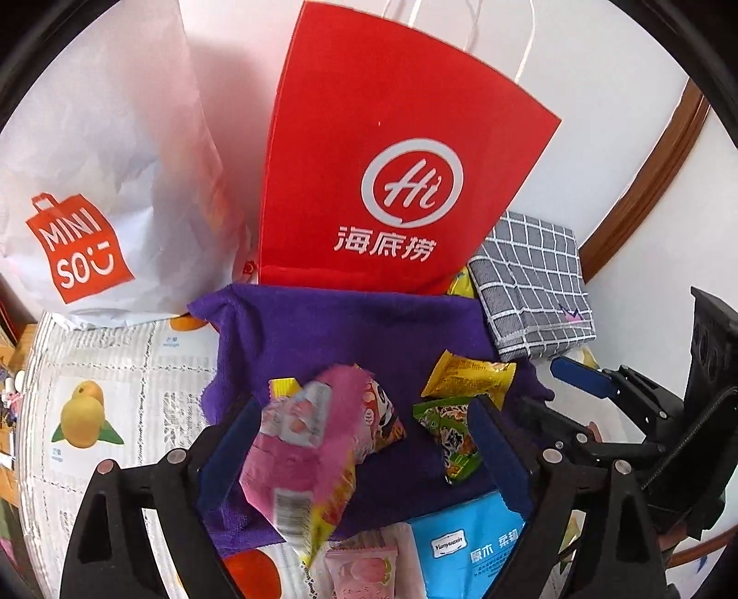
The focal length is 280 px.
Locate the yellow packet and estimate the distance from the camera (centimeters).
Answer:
(465, 373), 25.7 centimeters

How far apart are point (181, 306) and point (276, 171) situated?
148mm

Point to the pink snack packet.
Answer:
[305,443]

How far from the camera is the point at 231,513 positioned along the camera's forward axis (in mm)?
135

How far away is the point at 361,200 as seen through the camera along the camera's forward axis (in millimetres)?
207

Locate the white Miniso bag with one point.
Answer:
(92,184)

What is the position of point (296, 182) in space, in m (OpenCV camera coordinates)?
(-0.048, -0.098, 0.181)

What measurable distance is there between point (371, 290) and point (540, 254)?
1.086 feet

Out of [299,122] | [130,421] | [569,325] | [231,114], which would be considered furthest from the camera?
[569,325]

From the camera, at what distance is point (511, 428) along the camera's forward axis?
0.083 m

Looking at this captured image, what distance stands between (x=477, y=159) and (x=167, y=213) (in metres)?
0.231

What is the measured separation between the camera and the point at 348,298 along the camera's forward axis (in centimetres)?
27.8

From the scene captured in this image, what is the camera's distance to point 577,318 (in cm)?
40.2

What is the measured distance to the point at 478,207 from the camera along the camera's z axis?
233mm

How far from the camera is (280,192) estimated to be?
18.5cm

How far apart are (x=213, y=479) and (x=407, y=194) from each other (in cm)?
22.0

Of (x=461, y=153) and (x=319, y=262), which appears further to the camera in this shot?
(x=319, y=262)

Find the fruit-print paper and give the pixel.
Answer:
(115, 386)

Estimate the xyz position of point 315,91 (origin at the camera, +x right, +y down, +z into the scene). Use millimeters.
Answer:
(-29, -136, 127)

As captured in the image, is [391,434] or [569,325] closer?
[391,434]

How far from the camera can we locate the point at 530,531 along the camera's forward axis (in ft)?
0.137
